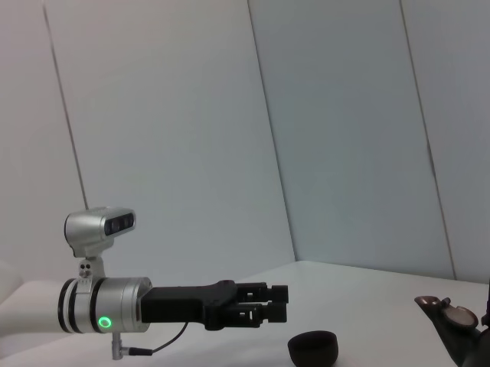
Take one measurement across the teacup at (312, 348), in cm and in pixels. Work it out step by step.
Real span ≈ 5.0 cm
Edges: (289, 348), (338, 348)
Span in the image = 338 − 289 = 49 px
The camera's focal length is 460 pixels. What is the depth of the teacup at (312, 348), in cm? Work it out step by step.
Depth = focal length × real span ÷ span in the image = 460 × 5.0 ÷ 49 = 46.9 cm
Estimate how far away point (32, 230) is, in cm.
74.7
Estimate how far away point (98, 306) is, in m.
0.454
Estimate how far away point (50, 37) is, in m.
0.777
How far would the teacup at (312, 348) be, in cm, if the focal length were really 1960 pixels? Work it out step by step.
Depth = focal length × real span ÷ span in the image = 1960 × 5.0 ÷ 49 = 200.0 cm
